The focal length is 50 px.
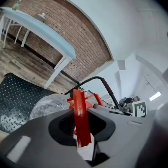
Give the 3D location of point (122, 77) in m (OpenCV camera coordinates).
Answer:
(1.621, -0.252, 1.800)

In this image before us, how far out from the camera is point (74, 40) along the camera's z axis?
843 mm

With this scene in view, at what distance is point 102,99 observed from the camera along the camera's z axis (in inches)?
120.17

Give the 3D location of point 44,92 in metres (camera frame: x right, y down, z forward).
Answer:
(-0.508, 0.115, 0.527)

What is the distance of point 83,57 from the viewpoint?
3.776 feet

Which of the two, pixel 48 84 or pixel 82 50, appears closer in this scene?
pixel 48 84

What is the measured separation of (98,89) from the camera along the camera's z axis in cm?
226.7

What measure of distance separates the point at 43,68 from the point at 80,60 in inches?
36.49

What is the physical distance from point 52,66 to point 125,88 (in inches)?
149.16

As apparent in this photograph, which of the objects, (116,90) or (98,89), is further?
(116,90)

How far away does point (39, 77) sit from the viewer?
2.334 ft

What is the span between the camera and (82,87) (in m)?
1.58

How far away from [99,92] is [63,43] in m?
2.50

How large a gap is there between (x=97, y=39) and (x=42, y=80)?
146.3 cm

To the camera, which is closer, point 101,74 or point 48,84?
point 48,84

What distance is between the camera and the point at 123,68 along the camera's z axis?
1.24 meters

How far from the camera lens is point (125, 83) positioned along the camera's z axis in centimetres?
217.0
